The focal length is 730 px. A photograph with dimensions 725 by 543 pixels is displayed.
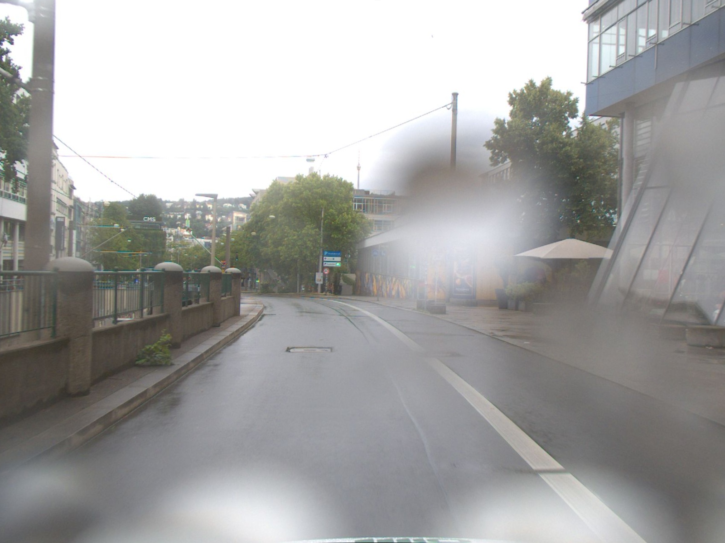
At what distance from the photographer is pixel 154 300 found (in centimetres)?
1170

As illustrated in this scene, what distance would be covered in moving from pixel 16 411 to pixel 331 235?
2891 inches

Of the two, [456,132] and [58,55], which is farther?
[456,132]

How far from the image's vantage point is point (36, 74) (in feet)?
25.6

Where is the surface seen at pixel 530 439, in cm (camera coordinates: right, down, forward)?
(152, 145, 660)

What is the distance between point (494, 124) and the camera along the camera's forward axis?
3829 cm

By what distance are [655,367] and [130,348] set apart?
7860mm

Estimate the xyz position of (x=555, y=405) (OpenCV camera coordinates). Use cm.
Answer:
(216, 142, 815)

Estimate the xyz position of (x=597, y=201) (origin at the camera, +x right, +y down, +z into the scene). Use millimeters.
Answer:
(11989, -3431, 37089)

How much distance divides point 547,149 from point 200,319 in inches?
1035

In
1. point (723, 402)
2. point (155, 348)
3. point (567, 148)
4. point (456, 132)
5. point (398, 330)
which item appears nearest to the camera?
point (723, 402)

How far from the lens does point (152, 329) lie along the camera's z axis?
443 inches

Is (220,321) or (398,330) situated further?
(398,330)

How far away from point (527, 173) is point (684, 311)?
70.8 feet

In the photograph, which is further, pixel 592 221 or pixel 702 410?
pixel 592 221

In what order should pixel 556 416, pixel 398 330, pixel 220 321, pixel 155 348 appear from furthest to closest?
pixel 398 330 → pixel 220 321 → pixel 155 348 → pixel 556 416

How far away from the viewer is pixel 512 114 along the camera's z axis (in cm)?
4186

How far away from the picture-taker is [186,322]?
45.3ft

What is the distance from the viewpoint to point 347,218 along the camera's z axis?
79.9m

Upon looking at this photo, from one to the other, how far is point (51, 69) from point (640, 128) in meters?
25.1

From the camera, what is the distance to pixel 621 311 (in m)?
22.4

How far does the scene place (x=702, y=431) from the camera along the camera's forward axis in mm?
6827

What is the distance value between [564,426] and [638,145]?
22260 millimetres
